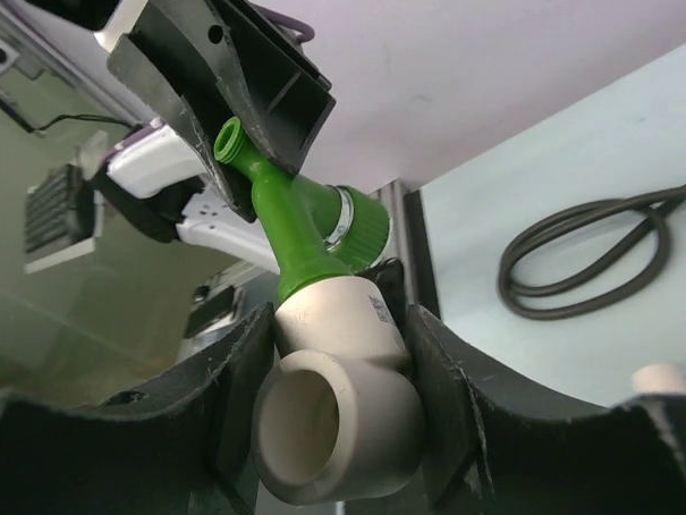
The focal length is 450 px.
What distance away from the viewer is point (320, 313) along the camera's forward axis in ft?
0.405

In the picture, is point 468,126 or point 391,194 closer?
point 468,126

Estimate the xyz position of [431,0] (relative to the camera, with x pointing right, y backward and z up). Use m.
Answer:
(0.126, -0.626, 0.365)

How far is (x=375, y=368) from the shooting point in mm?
111

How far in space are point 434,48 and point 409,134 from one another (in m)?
0.150

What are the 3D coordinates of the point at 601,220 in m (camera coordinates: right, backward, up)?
(0.311, -0.527, 0.044)

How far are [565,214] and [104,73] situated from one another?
0.712m

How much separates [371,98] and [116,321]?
123.1cm

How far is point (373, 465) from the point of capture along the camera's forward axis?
9.6cm

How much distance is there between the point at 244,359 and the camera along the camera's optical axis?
0.099 metres

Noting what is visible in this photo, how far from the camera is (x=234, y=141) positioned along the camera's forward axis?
18.5cm

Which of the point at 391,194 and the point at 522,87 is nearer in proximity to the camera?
the point at 522,87

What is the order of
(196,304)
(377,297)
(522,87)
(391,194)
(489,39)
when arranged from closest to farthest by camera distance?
(377,297), (489,39), (522,87), (391,194), (196,304)

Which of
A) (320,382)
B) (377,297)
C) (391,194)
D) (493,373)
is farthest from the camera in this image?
(391,194)

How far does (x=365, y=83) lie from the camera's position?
71.7 cm

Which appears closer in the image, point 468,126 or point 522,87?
point 522,87

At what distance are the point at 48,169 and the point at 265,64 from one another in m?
0.872

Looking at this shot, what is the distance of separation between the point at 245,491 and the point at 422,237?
0.638 metres

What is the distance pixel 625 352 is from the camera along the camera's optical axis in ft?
1.411

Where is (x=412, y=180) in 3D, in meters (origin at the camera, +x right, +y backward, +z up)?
(0.133, -0.850, 0.146)

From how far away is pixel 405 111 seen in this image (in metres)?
0.748

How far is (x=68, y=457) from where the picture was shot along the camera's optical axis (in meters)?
0.043

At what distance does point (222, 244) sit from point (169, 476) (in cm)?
51.3
